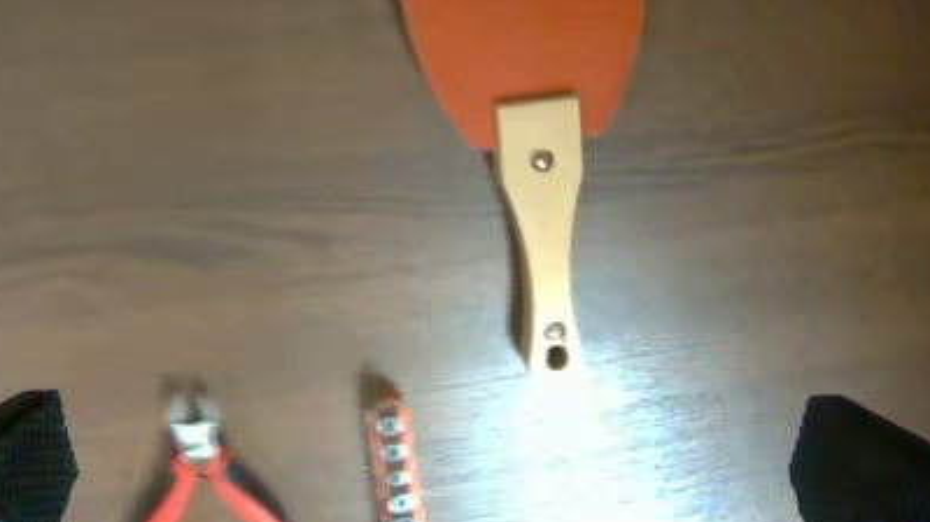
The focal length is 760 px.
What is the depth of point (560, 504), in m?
0.360
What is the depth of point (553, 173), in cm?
31.0
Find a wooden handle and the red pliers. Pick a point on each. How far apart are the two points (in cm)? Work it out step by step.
Wooden handle: pixel (537, 122), depth ~ 30.5 cm
Red pliers: pixel (201, 450), depth ~ 31.8 cm
Gap in the image plane ~ 19.6 cm
Depth gap = 31.8 - 30.5 = 1.3 cm
Total distance = sqrt(gap in the image plane**2 + depth gap**2) = sqrt(19.6**2 + 1.3**2) = 19.6 cm
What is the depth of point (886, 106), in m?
0.345
